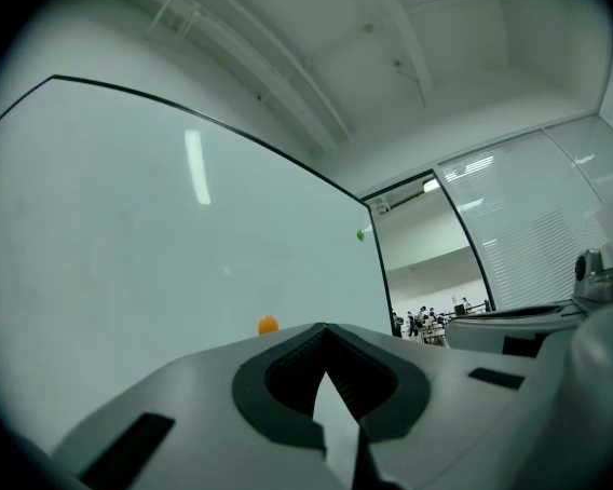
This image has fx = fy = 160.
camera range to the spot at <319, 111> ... 1.6 meters.
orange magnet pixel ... <267, 324>
